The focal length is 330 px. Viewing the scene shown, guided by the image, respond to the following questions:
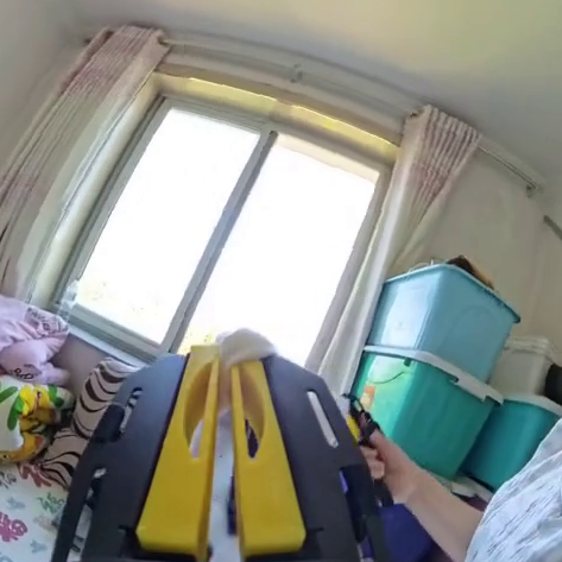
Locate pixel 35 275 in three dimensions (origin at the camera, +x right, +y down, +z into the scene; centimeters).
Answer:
(-142.2, -8.3, 161.8)

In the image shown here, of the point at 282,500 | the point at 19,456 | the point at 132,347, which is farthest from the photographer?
the point at 132,347

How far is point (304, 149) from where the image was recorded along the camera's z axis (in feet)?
7.417

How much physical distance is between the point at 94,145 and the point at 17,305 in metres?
1.134

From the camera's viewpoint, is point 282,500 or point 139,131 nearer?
point 282,500

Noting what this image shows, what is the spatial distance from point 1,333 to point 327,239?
182.1 cm

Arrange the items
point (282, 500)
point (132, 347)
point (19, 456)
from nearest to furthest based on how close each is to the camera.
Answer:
point (282, 500) → point (19, 456) → point (132, 347)

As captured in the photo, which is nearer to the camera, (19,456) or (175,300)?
(19,456)

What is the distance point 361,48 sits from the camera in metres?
1.844

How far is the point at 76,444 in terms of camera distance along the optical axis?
1133 millimetres

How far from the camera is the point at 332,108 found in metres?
2.106

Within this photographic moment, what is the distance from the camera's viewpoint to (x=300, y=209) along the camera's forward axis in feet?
7.019

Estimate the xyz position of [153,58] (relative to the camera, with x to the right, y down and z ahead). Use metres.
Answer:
(-0.865, -1.705, 2.120)

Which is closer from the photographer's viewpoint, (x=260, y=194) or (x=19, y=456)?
(x=19, y=456)

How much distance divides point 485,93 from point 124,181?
2.392m

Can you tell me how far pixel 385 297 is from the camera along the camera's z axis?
1.515 metres

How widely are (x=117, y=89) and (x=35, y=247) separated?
1195mm

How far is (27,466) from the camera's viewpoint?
1.008 metres

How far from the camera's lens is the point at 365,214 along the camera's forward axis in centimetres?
210.1

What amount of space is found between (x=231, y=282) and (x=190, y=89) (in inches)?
60.58

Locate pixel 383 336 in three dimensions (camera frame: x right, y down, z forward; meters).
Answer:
(0.436, 0.224, 1.379)

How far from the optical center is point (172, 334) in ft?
6.102

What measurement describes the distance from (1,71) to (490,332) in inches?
128.51
